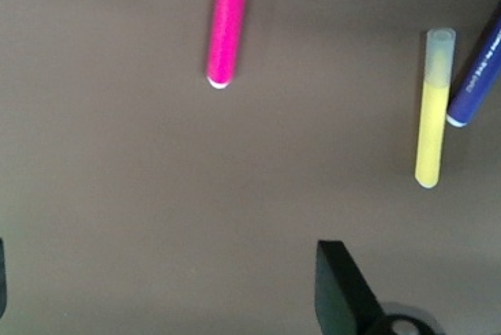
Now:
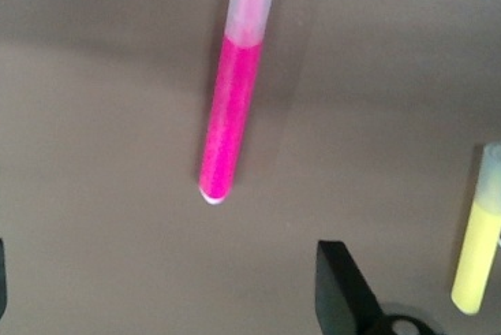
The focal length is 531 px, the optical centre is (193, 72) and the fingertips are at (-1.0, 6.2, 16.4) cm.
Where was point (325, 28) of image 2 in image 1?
out of view
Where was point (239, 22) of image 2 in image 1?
out of view
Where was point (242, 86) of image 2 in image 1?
out of view
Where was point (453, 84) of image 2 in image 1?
out of view
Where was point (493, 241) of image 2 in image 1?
[442, 115]
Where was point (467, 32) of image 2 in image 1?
out of view
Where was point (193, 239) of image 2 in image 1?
[203, 126]
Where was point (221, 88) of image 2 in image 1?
out of view
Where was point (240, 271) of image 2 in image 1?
[242, 155]
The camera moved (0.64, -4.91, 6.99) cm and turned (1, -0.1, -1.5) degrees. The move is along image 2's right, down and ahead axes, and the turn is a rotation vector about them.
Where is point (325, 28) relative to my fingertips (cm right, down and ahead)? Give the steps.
Match in image 1: out of view, so can't triangulate
Depth ≈ 20.7 cm
Right of the camera = (x - centre x) · depth / focal length = (325 - 193) · 20.7 / 531 = 5.1 cm
Down from the camera = (y - centre y) · depth / focal length = (28 - 72) · 20.7 / 531 = -1.7 cm
From the fingertips = (right, down, depth) - fingertips = (5.1, -1.7, 20.7) - (-1.0, 6.2, 16.4) = (6.1, -7.9, 4.3) cm
Between the fingers? no
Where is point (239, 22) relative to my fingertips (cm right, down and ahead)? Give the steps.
Match in image 1: out of view, so can't triangulate
Depth ≈ 19.9 cm
Right of the camera = (x - centre x) · depth / focal length = (239 - 193) · 19.9 / 531 = 1.7 cm
Down from the camera = (y - centre y) · depth / focal length = (22 - 72) · 19.9 / 531 = -1.9 cm
From the fingertips = (right, down, depth) - fingertips = (1.7, -1.9, 19.9) - (-1.0, 6.2, 16.4) = (2.7, -8.1, 3.5) cm
Between the fingers? no
